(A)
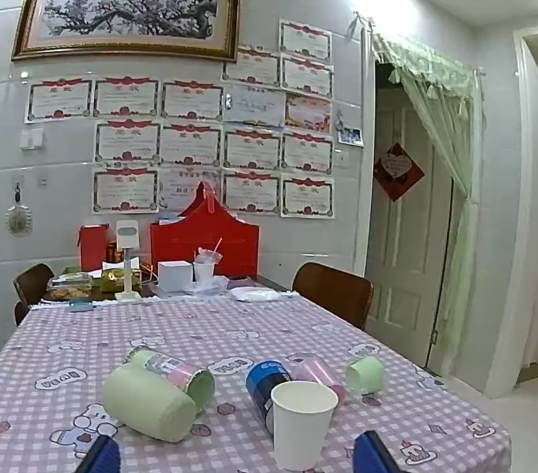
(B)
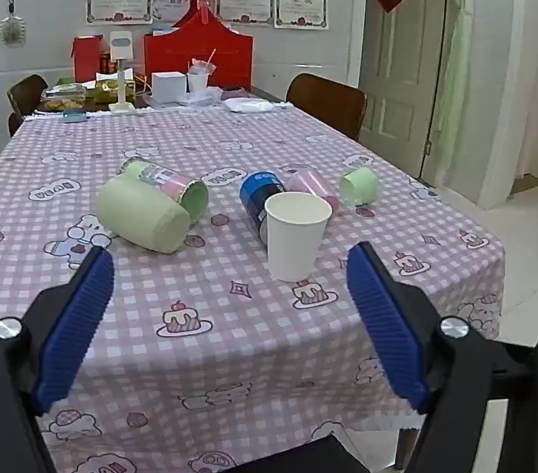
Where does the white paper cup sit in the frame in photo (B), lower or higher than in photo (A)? higher
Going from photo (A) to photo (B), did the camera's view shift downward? yes
